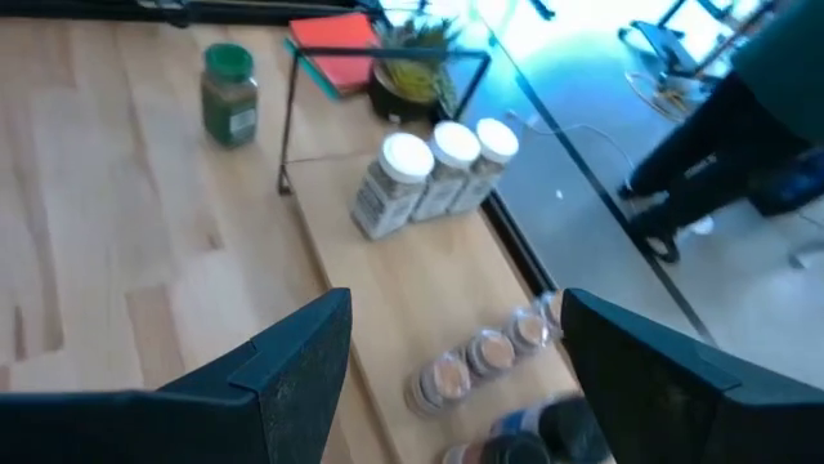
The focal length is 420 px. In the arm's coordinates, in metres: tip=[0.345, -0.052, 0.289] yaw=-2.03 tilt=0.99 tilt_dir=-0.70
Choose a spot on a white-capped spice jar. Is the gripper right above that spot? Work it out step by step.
White-capped spice jar: at (496, 135)
Spot straight below the gripper: (310, 444)
Error right in the image ≈ 0.120 m
Error up in the image ≈ 0.258 m
Image right, in the arm's axes = (cos(yaw), sin(yaw)) = (cos(-2.03), sin(-2.03)) = (-0.443, -0.896)
Image up, in the arm's axes = (-sin(yaw), cos(yaw)) = (0.896, -0.443)
Move = error right × image right + error up × image up = 0.120 × (-0.443, -0.896) + 0.258 × (0.896, -0.443) = (0.178, -0.222) m
Goal = tip + move = (0.345, -0.052) + (0.178, -0.222) = (0.523, -0.274) m
Distance to move = √(0.178² + (-0.222)²) = 0.285 m
Lined up (within 0.02 m)? 0.285 ≥ 0.02, so no
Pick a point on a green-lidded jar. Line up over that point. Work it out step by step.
Green-lidded jar: at (227, 81)
Spot straight below the gripper: (310, 444)
Error right in the image ≈ -0.133 m
Error up in the image ≈ 0.292 m
Image right, in the arm's axes = (cos(yaw), sin(yaw)) = (cos(-2.03), sin(-2.03)) = (-0.443, -0.896)
Image up, in the arm's axes = (-sin(yaw), cos(yaw)) = (0.896, -0.443)
Move = error right × image right + error up × image up = -0.133 × (-0.443, -0.896) + 0.292 × (0.896, -0.443) = (0.321, -0.010) m
Goal = tip + move = (0.345, -0.052) + (0.321, -0.010) = (0.666, -0.062) m
Distance to move = √(0.321² + (-0.010)²) = 0.321 m
Lined up already (within 0.02 m)? 0.321 ≥ 0.02, so no
